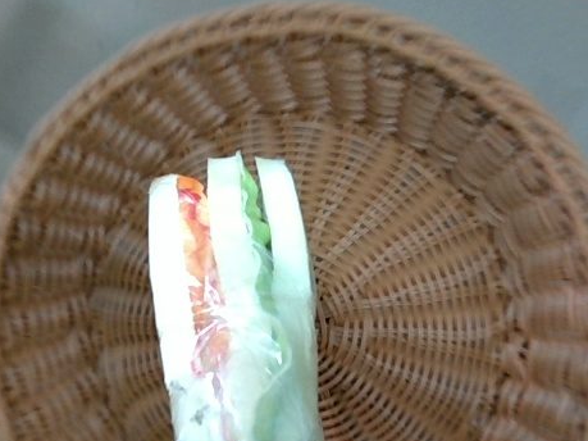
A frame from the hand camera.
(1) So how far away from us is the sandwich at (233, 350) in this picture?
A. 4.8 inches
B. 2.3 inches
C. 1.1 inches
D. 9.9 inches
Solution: A.
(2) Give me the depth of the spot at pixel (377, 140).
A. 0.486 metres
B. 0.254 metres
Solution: B.
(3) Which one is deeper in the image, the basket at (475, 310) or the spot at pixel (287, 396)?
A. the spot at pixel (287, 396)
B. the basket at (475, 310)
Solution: B.
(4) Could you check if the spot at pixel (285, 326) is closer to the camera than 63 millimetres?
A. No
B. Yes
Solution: A.
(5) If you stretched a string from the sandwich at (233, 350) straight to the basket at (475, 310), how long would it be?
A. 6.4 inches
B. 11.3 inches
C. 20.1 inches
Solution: A.
